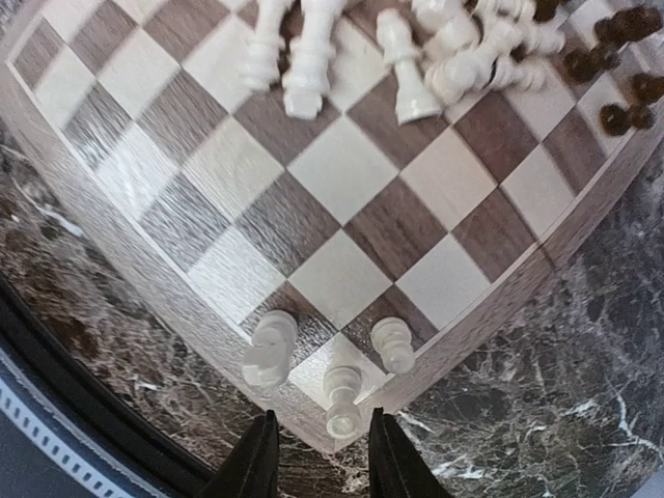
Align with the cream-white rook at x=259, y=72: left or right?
The answer is left.
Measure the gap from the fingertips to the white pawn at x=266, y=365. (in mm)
About 28 millimeters from the white pawn at x=266, y=365.
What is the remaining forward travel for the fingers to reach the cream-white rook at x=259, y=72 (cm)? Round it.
Something like 6 centimeters.
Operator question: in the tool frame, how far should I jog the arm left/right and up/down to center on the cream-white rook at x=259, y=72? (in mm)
It's 22 millimeters to the left and 94 millimeters up.
